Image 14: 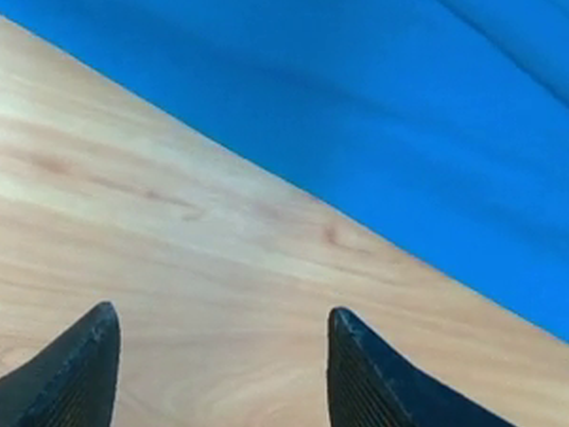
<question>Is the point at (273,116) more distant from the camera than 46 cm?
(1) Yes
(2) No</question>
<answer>(2) No</answer>
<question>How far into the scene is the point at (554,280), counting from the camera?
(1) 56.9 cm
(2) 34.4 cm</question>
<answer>(2) 34.4 cm</answer>
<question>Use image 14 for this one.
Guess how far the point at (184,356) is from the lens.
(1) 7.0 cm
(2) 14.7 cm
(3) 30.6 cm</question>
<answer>(3) 30.6 cm</answer>
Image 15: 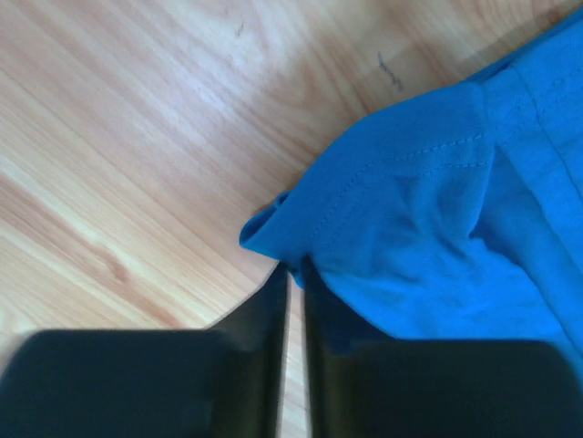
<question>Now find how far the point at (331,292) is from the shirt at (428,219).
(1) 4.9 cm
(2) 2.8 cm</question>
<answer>(1) 4.9 cm</answer>
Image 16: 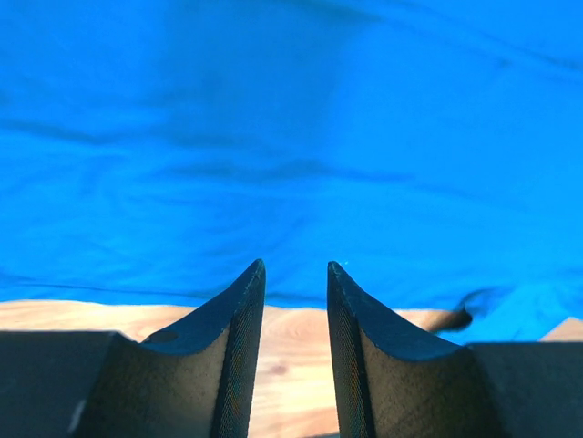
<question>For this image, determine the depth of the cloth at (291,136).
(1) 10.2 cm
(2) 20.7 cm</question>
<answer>(2) 20.7 cm</answer>
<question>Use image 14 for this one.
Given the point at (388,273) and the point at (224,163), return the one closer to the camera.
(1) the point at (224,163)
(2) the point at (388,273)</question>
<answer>(1) the point at (224,163)</answer>
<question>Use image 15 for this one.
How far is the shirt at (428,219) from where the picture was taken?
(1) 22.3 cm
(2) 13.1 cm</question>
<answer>(2) 13.1 cm</answer>
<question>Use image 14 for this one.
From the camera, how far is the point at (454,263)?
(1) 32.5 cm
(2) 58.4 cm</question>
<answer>(1) 32.5 cm</answer>
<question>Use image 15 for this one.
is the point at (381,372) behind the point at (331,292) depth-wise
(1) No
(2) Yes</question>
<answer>(1) No</answer>
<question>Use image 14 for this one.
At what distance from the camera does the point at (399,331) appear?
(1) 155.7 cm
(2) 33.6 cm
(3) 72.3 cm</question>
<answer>(2) 33.6 cm</answer>
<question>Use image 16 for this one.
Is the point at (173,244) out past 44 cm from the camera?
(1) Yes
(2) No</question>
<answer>(2) No</answer>
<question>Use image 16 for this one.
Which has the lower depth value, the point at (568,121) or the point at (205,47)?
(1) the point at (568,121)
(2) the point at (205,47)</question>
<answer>(2) the point at (205,47)</answer>
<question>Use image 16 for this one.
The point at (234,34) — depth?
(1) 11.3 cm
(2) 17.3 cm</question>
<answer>(2) 17.3 cm</answer>
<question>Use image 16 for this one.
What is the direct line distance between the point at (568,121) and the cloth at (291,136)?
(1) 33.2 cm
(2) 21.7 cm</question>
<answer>(2) 21.7 cm</answer>
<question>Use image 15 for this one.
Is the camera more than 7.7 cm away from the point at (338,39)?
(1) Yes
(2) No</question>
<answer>(1) Yes</answer>
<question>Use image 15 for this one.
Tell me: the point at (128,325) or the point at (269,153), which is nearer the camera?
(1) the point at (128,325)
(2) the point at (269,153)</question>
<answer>(2) the point at (269,153)</answer>
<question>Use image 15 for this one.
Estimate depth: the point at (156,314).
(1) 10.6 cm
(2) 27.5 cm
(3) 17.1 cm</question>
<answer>(3) 17.1 cm</answer>
